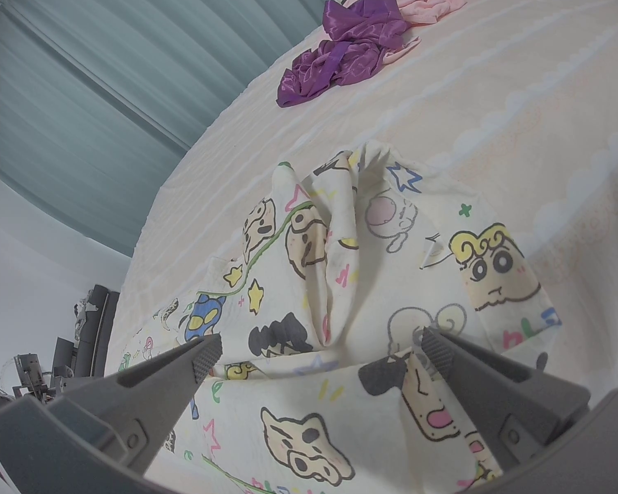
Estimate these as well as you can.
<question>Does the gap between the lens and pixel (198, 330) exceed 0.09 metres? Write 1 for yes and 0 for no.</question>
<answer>1</answer>
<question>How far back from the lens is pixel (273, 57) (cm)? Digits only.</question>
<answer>103.4</answer>
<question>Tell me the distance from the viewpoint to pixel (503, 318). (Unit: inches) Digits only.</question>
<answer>2.5</answer>
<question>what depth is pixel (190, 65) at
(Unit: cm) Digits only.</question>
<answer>95.1</answer>
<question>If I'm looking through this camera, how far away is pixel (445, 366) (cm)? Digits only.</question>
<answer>6.9</answer>
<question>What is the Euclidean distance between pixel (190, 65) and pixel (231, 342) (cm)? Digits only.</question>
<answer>159.9</answer>
